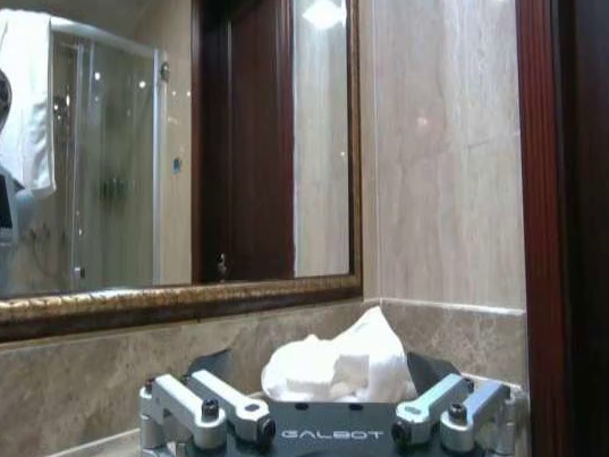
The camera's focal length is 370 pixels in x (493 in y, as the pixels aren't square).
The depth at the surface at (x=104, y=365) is 0.5 m.
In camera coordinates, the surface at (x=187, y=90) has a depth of 1.8 m.
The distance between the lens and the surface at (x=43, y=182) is 1.8 m.
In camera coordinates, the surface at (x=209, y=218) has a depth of 1.7 m.
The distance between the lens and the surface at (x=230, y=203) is 1.7 m.
